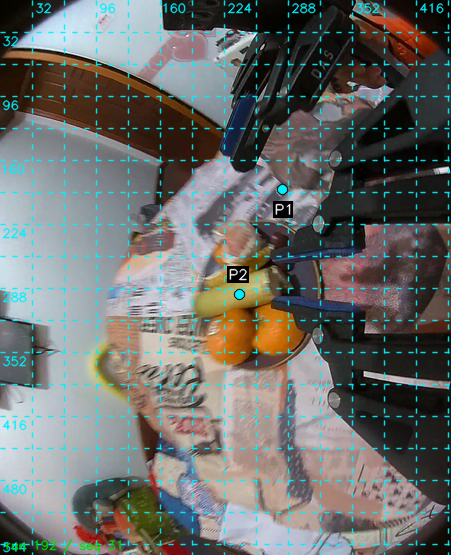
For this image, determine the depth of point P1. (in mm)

272 mm.

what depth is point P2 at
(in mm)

212 mm.

